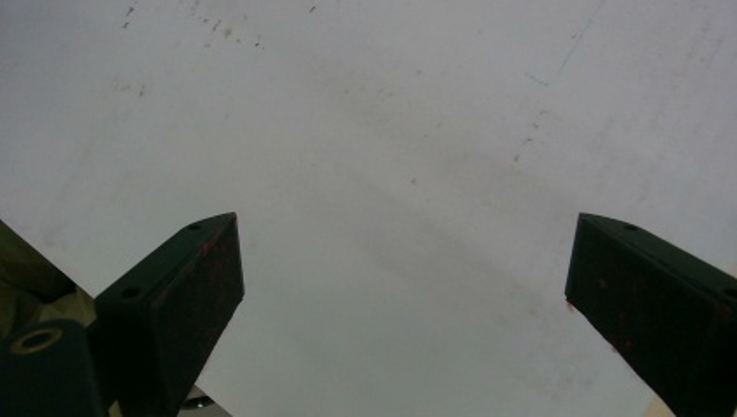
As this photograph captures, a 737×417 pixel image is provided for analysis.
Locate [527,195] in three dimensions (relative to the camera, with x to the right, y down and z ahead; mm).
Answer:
(78, -6, 184)

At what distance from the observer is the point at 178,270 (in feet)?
0.228

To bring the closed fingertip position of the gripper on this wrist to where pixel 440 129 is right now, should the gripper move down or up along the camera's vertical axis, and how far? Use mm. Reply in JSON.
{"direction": "up", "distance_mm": 47}

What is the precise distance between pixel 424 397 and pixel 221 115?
0.184 metres

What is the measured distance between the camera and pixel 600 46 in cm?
19.0

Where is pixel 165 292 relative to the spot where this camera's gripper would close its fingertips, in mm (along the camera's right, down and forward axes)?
(-43, 8, -49)

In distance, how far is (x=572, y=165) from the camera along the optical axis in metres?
0.184

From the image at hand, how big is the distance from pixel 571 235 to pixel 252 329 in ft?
0.537

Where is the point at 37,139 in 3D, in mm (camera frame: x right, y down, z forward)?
(-209, -43, 238)

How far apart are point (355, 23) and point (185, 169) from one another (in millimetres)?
127

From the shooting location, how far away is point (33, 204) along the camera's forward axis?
0.738 ft

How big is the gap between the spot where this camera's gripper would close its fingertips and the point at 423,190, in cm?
8.4

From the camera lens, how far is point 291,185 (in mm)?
203

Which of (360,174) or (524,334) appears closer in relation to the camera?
(524,334)

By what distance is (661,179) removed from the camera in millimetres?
177

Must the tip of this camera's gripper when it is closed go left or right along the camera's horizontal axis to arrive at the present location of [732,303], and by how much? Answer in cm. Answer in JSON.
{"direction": "right", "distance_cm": 4.8}

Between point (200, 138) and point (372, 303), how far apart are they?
13.4 centimetres

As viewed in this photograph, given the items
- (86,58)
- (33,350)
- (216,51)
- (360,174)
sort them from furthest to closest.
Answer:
(86,58)
(216,51)
(360,174)
(33,350)

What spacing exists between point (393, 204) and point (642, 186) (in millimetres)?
118

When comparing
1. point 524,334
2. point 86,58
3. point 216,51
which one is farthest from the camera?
point 86,58

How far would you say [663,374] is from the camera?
7.0 centimetres

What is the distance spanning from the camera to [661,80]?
0.184 metres

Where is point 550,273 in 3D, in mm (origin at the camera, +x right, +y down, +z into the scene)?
(86, 31, 177)

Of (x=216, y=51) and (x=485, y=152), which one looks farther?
(x=216, y=51)

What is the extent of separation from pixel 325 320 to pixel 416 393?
5.5 cm

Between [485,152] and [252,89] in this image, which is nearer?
[485,152]

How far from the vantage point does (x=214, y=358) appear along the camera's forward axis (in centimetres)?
19.3
